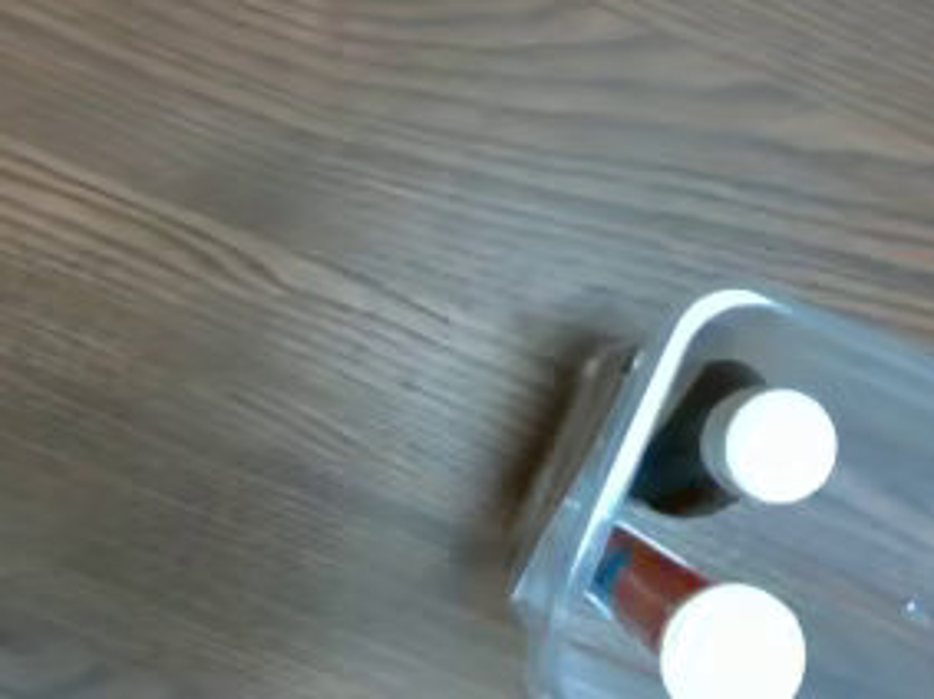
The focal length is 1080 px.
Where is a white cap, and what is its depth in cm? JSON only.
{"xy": [734, 638], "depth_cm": 25.1}
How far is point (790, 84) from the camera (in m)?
0.389
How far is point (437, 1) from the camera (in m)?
0.380
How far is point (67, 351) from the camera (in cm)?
37.8
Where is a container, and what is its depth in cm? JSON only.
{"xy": [919, 558], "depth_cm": 40.0}
